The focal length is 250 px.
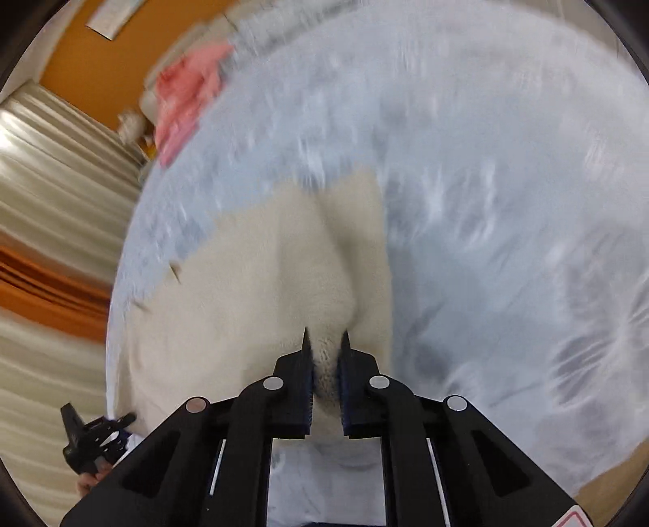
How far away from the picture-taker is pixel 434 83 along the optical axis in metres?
0.242

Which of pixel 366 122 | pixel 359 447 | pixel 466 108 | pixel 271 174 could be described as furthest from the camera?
pixel 271 174

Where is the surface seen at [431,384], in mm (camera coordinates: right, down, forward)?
(72, 76, 149)

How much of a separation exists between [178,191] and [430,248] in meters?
0.650

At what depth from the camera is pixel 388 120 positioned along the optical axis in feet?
0.844

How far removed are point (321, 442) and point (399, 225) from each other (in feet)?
0.631

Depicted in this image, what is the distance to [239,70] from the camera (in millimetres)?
946

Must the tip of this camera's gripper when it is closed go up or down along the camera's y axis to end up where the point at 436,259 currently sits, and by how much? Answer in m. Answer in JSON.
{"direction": "up", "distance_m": 0.047}

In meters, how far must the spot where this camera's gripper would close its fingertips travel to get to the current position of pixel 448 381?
0.090

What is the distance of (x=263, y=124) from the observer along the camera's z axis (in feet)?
1.420

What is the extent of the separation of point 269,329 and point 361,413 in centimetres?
16.0

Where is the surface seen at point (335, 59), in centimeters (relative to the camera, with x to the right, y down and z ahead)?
(2.3, -48.8, 42.1)

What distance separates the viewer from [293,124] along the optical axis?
1.197ft

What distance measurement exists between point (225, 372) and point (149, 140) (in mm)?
2342

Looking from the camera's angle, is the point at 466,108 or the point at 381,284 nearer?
the point at 381,284

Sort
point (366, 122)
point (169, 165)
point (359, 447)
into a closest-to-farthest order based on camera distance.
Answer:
1. point (359, 447)
2. point (366, 122)
3. point (169, 165)

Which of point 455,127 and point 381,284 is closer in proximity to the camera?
point 381,284

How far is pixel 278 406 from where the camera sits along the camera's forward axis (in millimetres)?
75

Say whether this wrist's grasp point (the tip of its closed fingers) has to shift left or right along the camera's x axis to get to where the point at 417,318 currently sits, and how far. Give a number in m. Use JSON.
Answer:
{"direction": "right", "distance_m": 0.065}

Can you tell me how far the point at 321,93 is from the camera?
371 millimetres

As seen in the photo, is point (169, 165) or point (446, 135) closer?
point (446, 135)

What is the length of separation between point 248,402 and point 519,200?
224mm

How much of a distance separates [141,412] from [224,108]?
93.8cm

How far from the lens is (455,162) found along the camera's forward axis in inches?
7.66

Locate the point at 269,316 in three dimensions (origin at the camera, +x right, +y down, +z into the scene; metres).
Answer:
(-0.051, 0.040, 0.225)

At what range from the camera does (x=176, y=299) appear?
1.105 feet

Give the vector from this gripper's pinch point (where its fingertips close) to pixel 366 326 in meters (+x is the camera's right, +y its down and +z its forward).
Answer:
(0.027, -0.001, 0.037)
